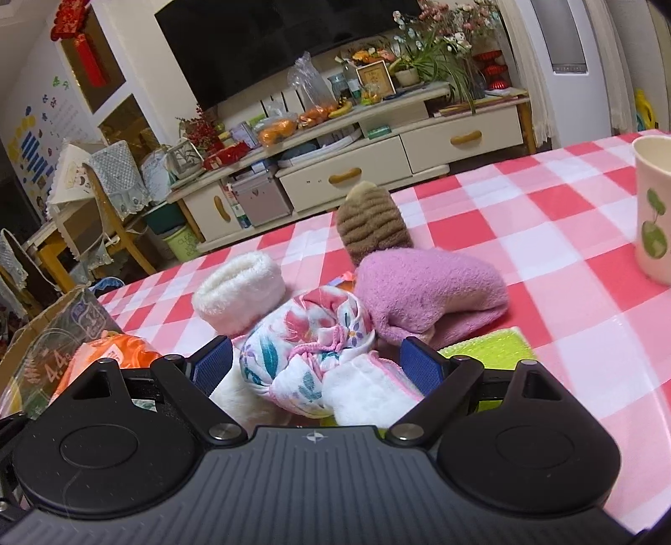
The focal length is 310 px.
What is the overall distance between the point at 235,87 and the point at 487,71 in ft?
3.991

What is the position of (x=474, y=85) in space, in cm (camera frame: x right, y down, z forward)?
(67.6, -76.9, 105.2)

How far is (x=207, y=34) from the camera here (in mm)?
1169

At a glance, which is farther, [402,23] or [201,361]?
[402,23]

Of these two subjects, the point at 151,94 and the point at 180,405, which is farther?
the point at 151,94

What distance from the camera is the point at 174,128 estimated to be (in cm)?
153.7

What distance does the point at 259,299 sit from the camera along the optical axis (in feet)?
0.870

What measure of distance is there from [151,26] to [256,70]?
2.517 ft

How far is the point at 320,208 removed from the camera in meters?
1.368

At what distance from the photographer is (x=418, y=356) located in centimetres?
10.8

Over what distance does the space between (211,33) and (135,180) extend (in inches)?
36.74

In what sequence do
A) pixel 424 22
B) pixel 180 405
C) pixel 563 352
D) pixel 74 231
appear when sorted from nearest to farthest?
pixel 180 405 → pixel 563 352 → pixel 424 22 → pixel 74 231

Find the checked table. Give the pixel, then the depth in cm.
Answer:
[545, 218], 21.3 cm

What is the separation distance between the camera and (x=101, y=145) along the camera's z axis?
1.552 meters

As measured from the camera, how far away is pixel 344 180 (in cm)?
127.5

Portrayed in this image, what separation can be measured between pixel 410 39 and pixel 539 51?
0.576 metres

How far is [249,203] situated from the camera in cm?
139.6

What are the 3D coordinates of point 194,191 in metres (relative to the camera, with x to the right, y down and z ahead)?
(-0.607, -0.364, 1.434)
